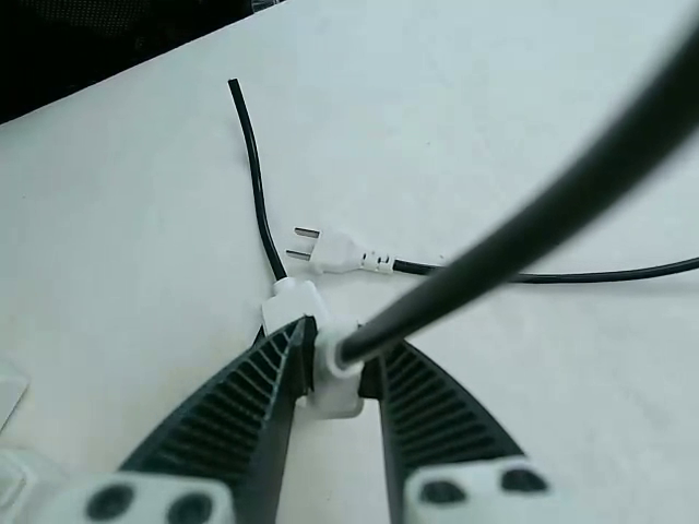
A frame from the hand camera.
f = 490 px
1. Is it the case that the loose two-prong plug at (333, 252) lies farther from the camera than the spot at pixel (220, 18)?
No.
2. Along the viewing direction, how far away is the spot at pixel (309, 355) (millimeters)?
126 millimeters.
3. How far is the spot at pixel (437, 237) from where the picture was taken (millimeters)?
224 millimeters.
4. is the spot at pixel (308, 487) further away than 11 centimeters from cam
Yes.
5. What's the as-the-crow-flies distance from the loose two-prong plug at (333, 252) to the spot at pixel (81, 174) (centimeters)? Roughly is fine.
19 centimeters.
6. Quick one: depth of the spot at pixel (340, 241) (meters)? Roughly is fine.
0.22 meters.
